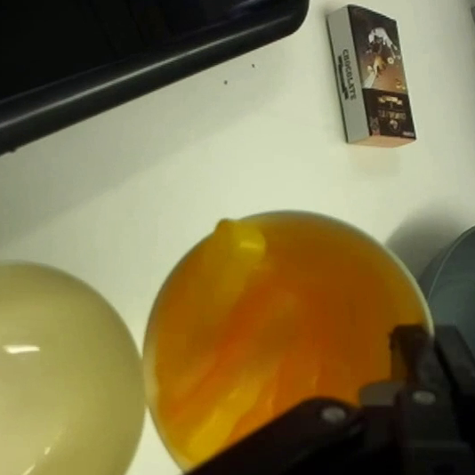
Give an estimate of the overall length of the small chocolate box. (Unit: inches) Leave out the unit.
3.2
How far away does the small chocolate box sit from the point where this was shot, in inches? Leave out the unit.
14.7
